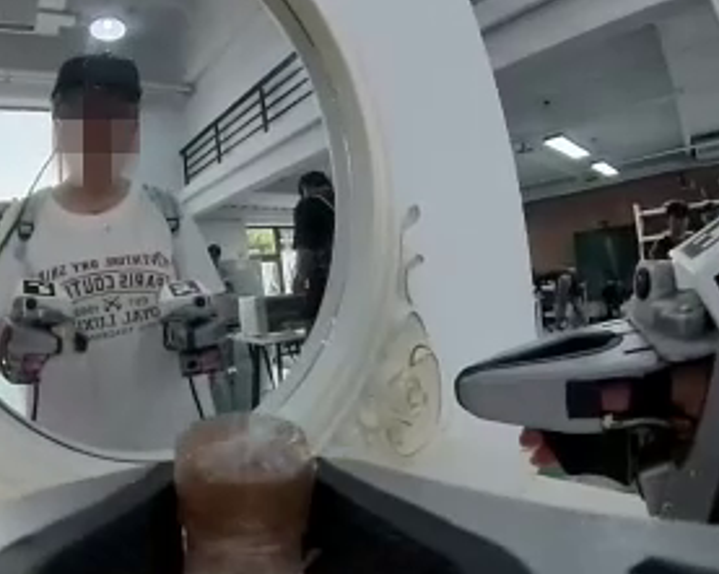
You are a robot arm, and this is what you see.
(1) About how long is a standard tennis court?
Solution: A standard tennis court is about 23.8 metres (78 feet) long.
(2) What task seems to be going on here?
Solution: Someone seems to be using hand-held grippers to handle a brownish object in front of a mirror.
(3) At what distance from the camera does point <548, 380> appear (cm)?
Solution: 19.6
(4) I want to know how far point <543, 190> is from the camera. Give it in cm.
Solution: 498.3
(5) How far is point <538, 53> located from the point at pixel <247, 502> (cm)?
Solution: 309.9
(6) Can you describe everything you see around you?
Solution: I see a round mirror in a pale, decorated frame, reflecting a person in a dark cap and a white printed T-shirt who is holding a gripper device in each hand. A brownish, see-through object is at the bottom between dark gripper parts, and another grey gripper is on the right. Behind is a large indoor space with ceiling lights, a railing and a few other people.
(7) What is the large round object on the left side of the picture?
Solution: A mirror with a pale frame.
